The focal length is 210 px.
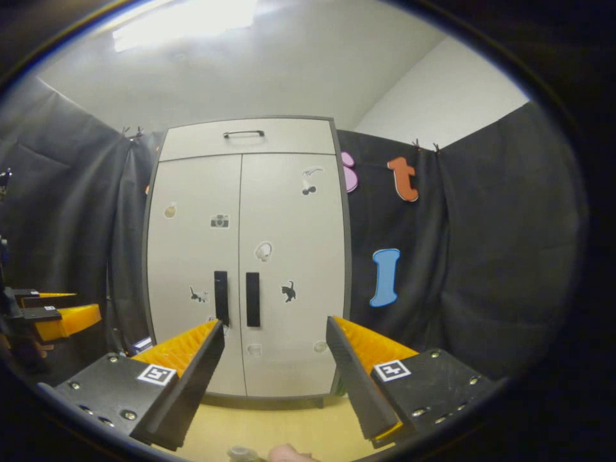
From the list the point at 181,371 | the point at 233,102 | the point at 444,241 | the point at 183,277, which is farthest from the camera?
the point at 233,102

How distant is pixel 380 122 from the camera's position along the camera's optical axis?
1.750 m

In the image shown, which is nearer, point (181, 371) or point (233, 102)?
point (181, 371)

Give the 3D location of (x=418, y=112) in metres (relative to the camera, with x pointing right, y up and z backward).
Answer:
(0.959, 1.079, -1.248)

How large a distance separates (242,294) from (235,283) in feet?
0.110

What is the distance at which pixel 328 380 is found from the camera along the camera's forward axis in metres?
0.449

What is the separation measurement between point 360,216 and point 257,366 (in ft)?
2.521

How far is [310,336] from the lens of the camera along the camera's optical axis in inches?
17.90

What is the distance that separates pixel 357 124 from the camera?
219.3 cm

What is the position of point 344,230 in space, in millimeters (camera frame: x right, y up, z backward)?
(93, 1, -511)

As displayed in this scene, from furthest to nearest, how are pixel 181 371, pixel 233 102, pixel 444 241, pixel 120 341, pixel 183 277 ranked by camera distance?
1. pixel 233 102
2. pixel 444 241
3. pixel 120 341
4. pixel 183 277
5. pixel 181 371

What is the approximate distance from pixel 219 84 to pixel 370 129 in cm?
162.0

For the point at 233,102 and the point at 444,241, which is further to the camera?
the point at 233,102

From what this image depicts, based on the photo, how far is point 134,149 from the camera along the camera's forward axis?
689 mm

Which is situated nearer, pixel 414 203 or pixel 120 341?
pixel 120 341

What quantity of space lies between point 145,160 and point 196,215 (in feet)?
2.180

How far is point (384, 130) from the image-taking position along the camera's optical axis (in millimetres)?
1694

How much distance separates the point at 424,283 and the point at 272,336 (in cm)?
87.9

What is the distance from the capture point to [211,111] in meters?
1.669

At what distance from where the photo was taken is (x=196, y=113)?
5.326 ft

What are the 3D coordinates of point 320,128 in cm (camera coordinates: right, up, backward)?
(5.1, 35.4, -55.8)

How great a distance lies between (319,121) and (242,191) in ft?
1.179

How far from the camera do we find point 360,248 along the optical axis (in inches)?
35.30
